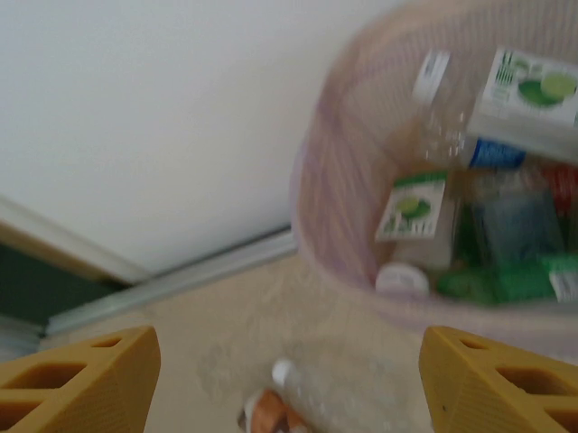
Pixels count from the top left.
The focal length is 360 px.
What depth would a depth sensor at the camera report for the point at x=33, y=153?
51.0 cm
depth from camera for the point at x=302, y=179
22.6 cm
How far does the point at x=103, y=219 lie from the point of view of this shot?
64.6 cm
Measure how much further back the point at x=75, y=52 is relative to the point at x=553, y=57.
12.1 cm
